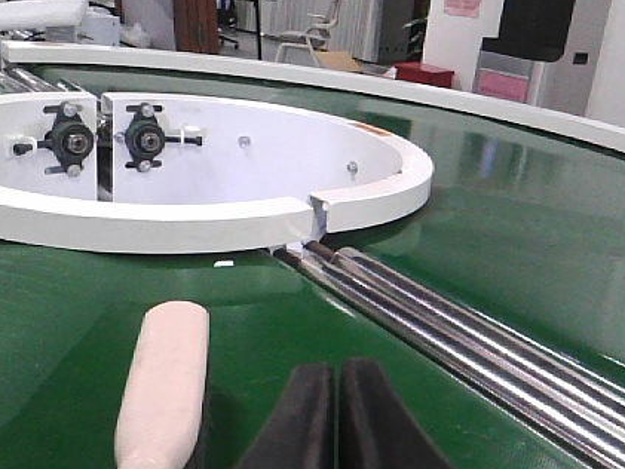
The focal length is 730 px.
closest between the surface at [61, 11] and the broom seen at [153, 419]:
broom seen at [153, 419]
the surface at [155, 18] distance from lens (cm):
213.2
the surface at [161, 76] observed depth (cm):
157.9
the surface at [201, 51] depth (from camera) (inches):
81.2
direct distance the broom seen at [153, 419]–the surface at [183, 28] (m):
1.840
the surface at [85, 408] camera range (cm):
42.5
